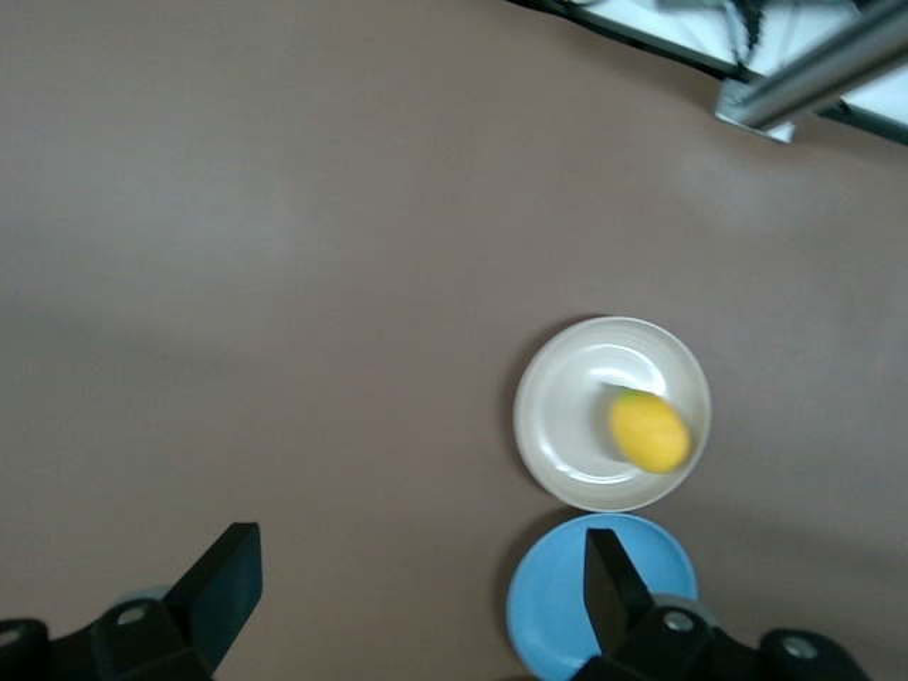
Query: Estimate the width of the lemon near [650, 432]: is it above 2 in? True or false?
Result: true
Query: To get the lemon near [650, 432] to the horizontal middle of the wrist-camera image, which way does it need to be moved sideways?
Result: left
